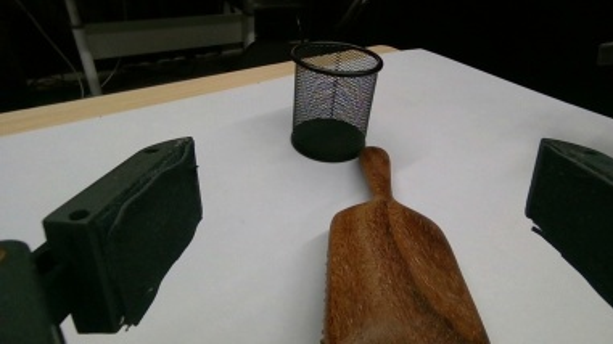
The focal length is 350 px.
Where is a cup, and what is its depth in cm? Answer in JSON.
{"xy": [337, 98], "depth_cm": 32.2}
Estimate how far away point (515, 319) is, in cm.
23.5
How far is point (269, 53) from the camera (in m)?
1.234
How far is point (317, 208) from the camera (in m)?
0.302
